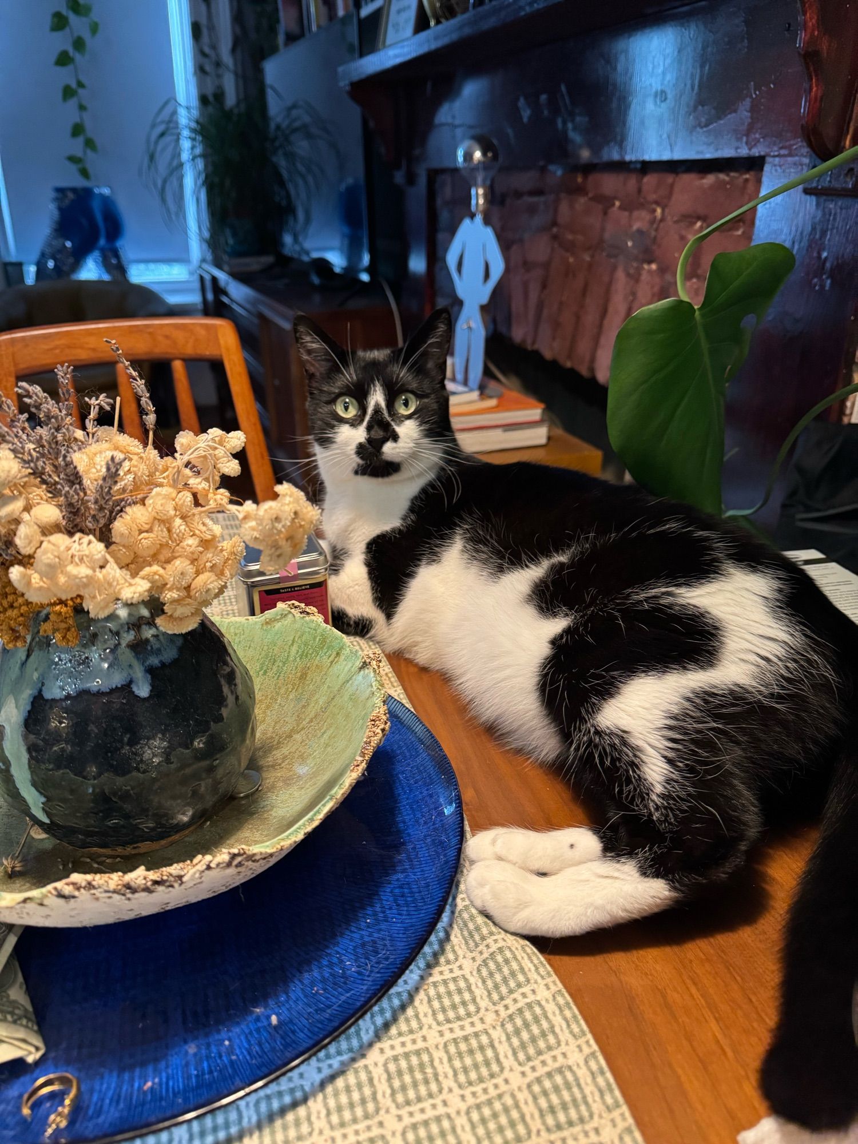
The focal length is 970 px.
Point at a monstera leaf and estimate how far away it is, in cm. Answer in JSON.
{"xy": [687, 375], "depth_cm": 88.2}
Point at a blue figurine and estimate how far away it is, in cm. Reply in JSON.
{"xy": [473, 262], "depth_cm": 141.0}
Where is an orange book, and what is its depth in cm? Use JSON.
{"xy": [500, 413], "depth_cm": 138.5}
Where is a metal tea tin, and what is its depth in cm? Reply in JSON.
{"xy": [285, 582], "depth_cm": 85.0}
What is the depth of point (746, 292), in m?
0.878
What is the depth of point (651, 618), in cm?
77.3
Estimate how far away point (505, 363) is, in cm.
179.8
